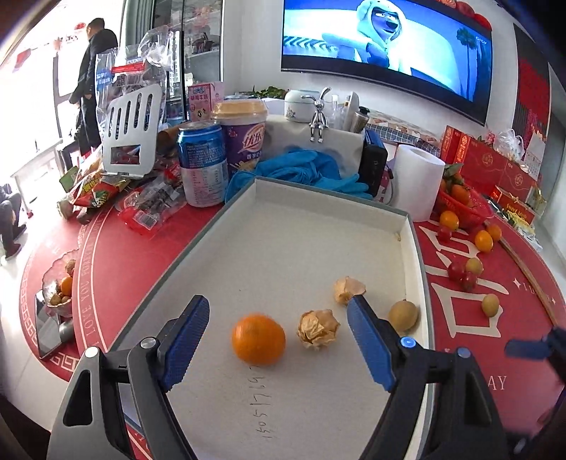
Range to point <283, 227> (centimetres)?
From the viewpoint of this photo, point <283, 227> is 25.3 cm away.
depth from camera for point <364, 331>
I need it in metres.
The z-distance from the camera to point <364, 331> is 0.089 m.
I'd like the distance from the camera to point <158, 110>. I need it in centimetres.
Relative to the camera, point <158, 110> sits at a depth of 20.8 cm.
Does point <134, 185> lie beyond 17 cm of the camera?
yes
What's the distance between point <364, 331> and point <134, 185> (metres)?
The segment joining point <364, 331> and point <134, 185> has a length of 0.396 m.
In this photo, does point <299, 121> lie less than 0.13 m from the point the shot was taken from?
no
